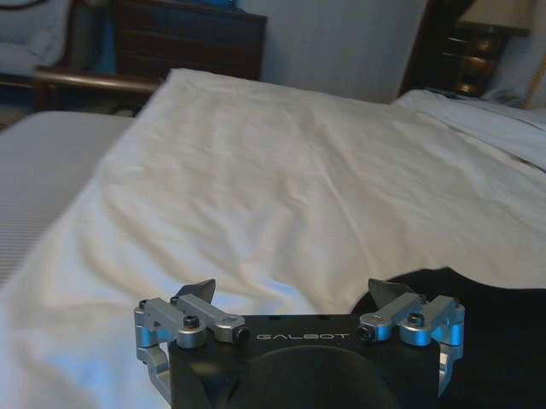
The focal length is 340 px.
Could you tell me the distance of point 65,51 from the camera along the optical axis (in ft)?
7.412

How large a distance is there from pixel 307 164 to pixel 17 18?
311.9cm

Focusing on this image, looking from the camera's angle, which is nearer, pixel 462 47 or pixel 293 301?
pixel 293 301

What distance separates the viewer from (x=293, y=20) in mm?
3021

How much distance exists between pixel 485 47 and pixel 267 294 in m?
2.512

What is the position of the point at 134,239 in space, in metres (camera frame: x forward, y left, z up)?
(0.411, 0.171, -0.038)

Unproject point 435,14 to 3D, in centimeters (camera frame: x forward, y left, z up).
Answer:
(299.9, -145.5, 175.9)

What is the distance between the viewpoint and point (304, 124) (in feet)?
3.068

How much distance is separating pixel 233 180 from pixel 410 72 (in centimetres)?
328.5

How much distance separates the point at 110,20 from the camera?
2.445 meters

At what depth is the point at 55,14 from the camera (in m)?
2.225

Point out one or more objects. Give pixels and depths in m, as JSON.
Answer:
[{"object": "shirt", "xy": [486, 316], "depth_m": 0.384}, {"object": "duvet", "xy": [281, 170], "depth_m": 0.656}]

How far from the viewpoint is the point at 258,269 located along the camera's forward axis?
1.299ft

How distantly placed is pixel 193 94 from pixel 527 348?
1.069 meters

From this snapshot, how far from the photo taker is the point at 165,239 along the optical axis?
1.370ft

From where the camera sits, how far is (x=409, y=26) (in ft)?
10.453

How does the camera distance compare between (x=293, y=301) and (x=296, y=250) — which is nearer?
(x=293, y=301)

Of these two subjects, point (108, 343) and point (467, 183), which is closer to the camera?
point (108, 343)
